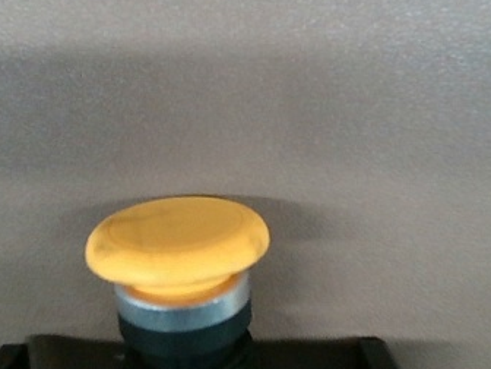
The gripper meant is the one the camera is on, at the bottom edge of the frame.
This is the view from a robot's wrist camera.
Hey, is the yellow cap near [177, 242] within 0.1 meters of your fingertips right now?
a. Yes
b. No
a

